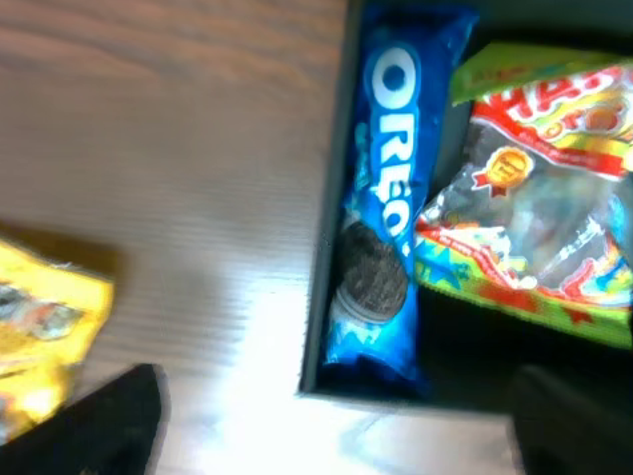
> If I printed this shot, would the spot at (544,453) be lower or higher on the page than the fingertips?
lower
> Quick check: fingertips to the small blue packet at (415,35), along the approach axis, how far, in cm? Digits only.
14.4
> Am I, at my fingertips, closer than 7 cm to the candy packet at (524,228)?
no
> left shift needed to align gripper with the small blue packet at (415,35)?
no
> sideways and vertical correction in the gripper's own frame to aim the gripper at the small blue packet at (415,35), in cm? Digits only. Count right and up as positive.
3.7, 6.8
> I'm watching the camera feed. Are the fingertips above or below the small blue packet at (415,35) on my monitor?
below
